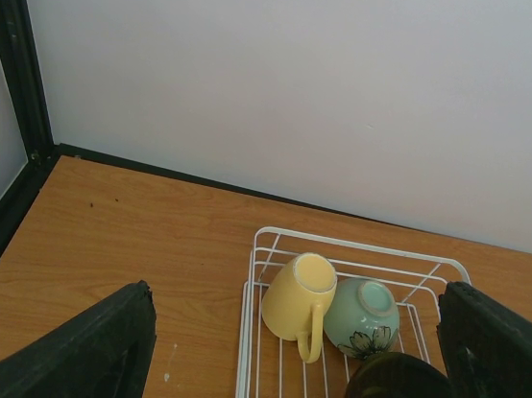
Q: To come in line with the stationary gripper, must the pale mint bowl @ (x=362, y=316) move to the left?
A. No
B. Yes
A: B.
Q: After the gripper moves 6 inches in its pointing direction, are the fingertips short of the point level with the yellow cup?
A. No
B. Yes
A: B.
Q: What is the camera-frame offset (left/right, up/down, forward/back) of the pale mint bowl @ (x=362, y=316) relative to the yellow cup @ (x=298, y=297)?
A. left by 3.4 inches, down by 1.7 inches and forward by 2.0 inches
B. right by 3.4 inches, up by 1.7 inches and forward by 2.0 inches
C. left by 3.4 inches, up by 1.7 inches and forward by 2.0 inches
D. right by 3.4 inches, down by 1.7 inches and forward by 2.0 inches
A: D.
